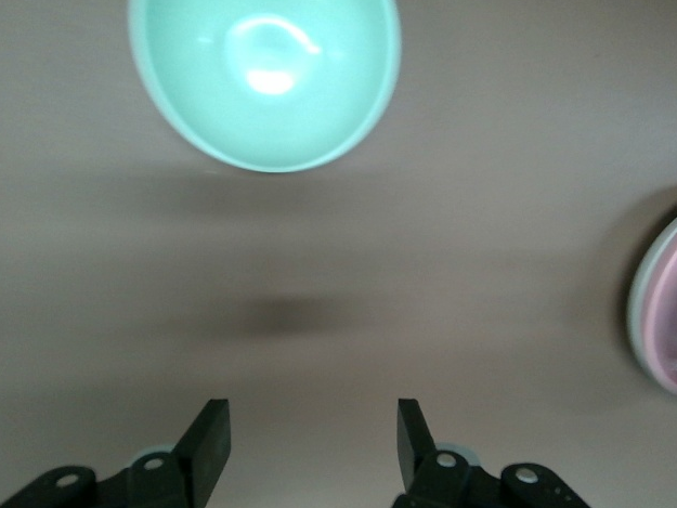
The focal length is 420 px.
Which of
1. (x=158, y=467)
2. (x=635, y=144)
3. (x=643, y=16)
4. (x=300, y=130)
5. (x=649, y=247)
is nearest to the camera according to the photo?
(x=158, y=467)

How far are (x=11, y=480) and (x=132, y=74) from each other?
1.017ft

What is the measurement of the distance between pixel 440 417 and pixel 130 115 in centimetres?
34.2

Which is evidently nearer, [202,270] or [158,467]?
[158,467]

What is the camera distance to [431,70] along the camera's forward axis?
293 millimetres

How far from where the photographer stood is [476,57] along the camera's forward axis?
297 millimetres

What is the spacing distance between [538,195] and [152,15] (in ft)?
0.959

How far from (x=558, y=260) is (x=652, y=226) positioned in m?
0.094

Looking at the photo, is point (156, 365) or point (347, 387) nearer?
point (156, 365)

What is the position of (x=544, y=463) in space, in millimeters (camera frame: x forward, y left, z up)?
(415, -206, -210)

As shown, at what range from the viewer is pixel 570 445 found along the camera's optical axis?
415 mm

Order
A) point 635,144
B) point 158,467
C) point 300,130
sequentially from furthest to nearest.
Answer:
point 635,144
point 300,130
point 158,467

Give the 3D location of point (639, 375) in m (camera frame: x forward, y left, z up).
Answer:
(0.409, -0.297, -0.120)

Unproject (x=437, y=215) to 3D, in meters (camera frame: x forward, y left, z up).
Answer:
(0.322, -0.076, 0.030)

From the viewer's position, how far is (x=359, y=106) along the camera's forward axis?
0.827ft

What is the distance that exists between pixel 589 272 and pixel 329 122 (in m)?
0.267

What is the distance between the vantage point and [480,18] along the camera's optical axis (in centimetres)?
29.1

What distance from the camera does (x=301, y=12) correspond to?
25.2 cm

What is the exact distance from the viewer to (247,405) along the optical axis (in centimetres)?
33.3

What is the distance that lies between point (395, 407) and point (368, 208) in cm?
17.7

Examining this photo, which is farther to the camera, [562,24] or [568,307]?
[568,307]

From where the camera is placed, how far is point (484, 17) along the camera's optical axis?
29.1cm

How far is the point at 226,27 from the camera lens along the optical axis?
246mm
